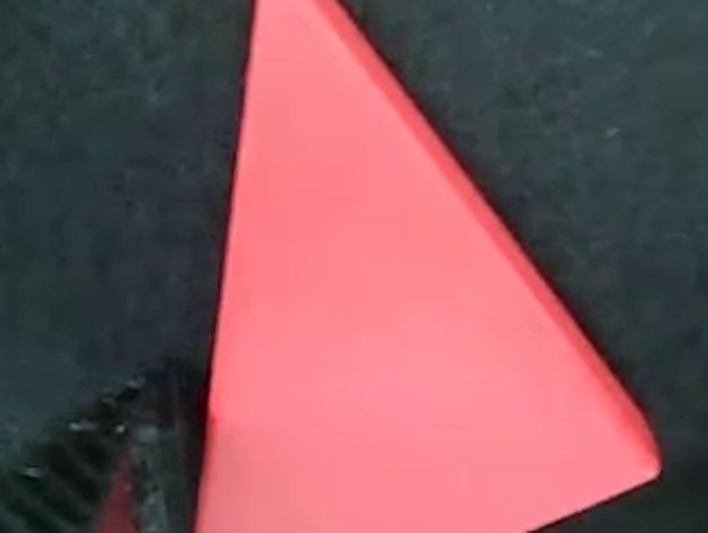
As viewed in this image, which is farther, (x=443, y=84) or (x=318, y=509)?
(x=318, y=509)

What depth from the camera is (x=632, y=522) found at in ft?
0.417

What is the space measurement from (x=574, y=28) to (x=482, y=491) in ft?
0.175

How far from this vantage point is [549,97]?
10.0 centimetres

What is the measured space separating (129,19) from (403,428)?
0.177 ft

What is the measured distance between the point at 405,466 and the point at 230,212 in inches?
1.47

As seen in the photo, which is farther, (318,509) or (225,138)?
(318,509)

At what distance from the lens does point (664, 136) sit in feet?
0.334

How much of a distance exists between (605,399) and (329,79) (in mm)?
47

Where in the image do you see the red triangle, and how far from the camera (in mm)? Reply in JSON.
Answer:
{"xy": [389, 347], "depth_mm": 110}

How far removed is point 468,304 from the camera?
0.354 feet

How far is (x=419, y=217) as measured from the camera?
10.3cm

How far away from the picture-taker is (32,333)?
109 mm

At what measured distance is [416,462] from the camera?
11.8 cm

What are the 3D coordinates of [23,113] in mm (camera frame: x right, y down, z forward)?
(-32, -15, 95)

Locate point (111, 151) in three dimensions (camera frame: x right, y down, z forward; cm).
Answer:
(-2.4, -1.1, 9.8)

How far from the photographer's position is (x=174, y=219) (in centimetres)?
10.2
